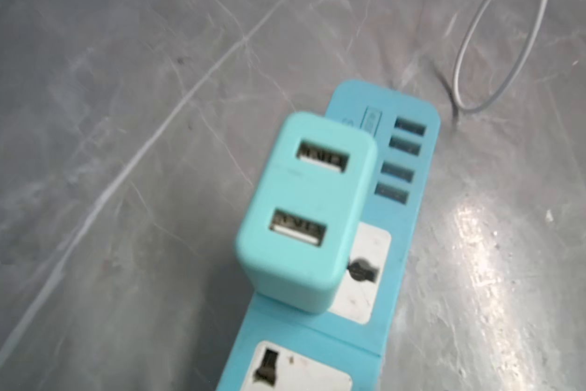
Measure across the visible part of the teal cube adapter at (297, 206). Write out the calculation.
Real size ≈ 2.8 cm
Edges: (255, 190), (356, 229)
Apparent size = sqrt((356 - 255)^2 + (229 - 190)^2) = 108 px
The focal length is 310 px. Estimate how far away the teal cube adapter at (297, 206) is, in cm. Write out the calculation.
Distance from the camera = focal length * real size / apparent size = 310 * 2.8 / 108 = 8.0 cm
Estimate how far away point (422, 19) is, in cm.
20.2
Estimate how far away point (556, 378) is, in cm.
13.3
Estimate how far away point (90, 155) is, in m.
0.167
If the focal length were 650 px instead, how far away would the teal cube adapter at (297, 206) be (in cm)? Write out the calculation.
Distance from the camera = focal length * real size / apparent size = 650 * 2.8 / 108 = 16.9 cm
